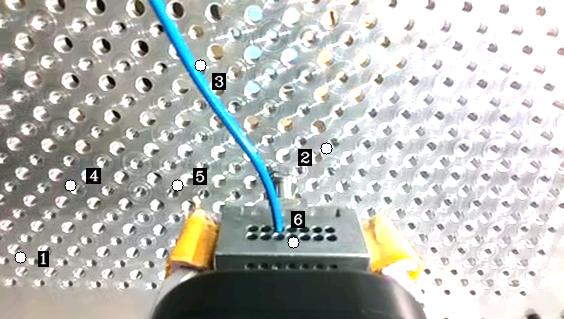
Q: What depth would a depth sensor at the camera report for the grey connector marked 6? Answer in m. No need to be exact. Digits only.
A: 0.10
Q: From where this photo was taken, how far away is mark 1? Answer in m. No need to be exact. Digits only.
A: 0.28
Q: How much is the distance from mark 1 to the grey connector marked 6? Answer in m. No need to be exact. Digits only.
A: 0.26
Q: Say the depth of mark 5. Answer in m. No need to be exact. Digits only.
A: 0.26
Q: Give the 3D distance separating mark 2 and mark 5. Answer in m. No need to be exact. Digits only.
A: 0.10
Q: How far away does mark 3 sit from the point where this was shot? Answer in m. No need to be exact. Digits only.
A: 0.22
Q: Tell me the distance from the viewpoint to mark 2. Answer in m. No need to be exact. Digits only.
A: 0.25
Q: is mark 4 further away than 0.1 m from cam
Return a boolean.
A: true
